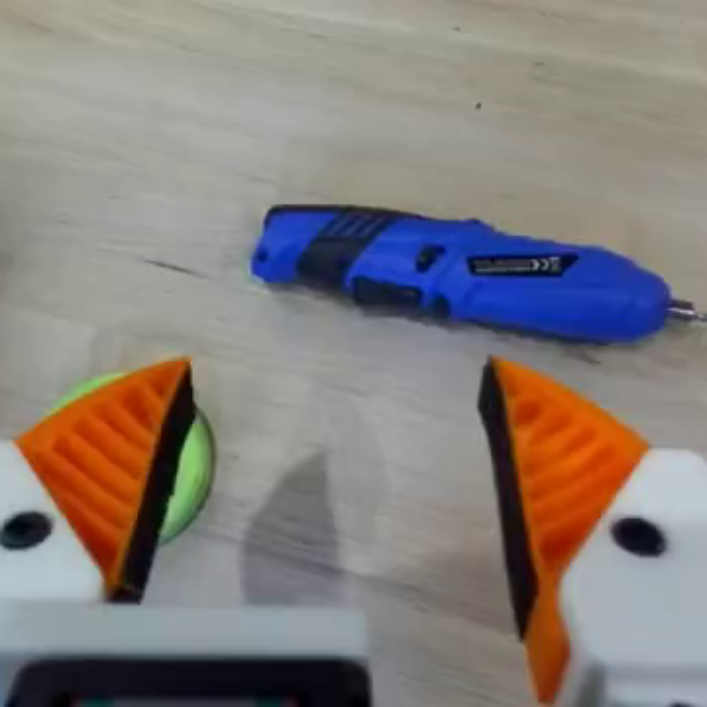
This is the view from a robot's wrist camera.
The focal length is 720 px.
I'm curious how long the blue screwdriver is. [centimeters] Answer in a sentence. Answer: That's around 22 cm.
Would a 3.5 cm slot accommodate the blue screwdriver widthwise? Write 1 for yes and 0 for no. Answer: 0
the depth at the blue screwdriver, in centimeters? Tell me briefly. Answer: Depth: 35 cm.
